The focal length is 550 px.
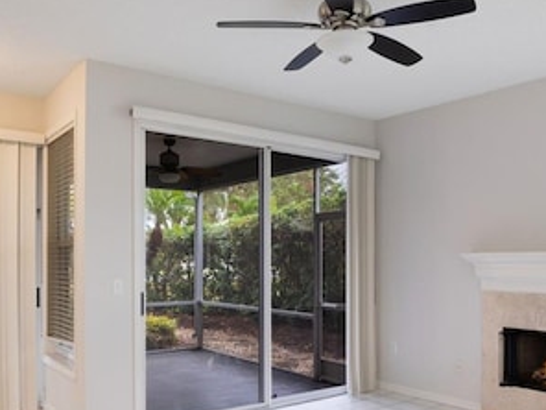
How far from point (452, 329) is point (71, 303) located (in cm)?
331

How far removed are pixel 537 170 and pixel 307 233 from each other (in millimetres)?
2243

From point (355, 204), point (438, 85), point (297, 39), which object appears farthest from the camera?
point (355, 204)

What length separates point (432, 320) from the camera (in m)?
5.07

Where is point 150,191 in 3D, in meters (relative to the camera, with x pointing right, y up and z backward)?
(-1.03, 0.10, -4.75)

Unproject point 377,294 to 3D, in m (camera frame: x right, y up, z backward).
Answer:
(1.08, -0.94, -5.61)

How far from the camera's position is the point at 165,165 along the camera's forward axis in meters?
5.03

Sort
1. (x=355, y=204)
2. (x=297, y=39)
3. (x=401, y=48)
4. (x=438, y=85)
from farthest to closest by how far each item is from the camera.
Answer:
(x=355, y=204) → (x=438, y=85) → (x=297, y=39) → (x=401, y=48)

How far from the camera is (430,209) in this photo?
17.0ft

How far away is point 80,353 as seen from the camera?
403 cm

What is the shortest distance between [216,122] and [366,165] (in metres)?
1.76

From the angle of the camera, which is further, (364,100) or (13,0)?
(364,100)

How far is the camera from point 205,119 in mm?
4572

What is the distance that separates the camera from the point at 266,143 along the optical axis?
4964 millimetres

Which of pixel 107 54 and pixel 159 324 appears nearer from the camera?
pixel 107 54

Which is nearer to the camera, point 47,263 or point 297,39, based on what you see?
point 297,39

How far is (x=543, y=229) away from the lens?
4.34 meters

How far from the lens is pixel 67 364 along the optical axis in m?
4.40

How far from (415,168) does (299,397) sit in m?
2.45

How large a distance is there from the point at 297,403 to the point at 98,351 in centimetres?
194

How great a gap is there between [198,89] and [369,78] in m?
1.39

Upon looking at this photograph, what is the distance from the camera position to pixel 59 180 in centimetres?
476

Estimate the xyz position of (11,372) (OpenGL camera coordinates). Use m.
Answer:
(-2.21, -1.43, -4.64)
